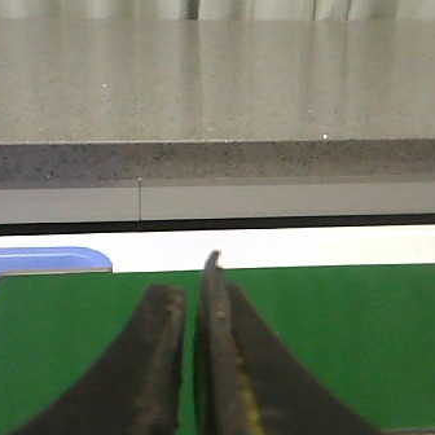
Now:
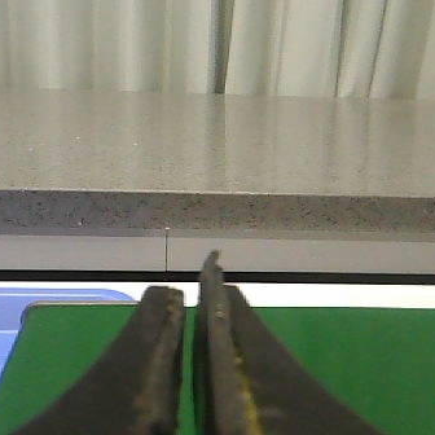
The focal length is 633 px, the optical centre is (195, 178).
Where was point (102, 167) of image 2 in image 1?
[70, 114]
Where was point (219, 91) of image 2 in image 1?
[192, 16]
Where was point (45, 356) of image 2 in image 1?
[13, 334]
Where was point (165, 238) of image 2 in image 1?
[137, 189]
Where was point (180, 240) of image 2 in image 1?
[153, 189]
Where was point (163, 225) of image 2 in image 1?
[135, 176]
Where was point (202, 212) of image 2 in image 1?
[174, 161]
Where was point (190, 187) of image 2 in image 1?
[162, 134]
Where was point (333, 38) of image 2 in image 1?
out of view
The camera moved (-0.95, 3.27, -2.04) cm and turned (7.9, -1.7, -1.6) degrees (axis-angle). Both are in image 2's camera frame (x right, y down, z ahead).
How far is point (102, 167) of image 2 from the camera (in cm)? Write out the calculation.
Same point in image 1: (70, 114)
Lens distortion: small
With the camera's turn undone = (70, 114) rotated by (-7.9, 1.7, 1.6) degrees = (91, 198)
Shift in y = 198 - 167 = 31 px
Pixels from centre = 198 - 178 = 20 px
Depth = (focal length * move down - pixels from centre * move ahead) / shift = (633 * 3.27 - 20 * (-2.04)) / 31 = (2069.91 - (-40.8)) / 31 = 2110.71 / 31 = 68.1 cm
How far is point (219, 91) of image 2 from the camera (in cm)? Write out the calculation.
Same point in image 1: (192, 16)
Lens distortion: small
With the camera's turn undone = (192, 16) rotated by (-7.9, 1.7, 1.6) degrees = (214, 107)
Shift in y = 107 - 91 = 16 px
Pixels from centre = 107 - 178 = -71 px
Depth = (focal length * move down - pixels from centre * move ahead) / shift = (633 * 3.27 - (-71) * (-2.04)) / 16 = (2069.91 - 144.84) / 16 = 1925.07 / 16 = 120.3 cm
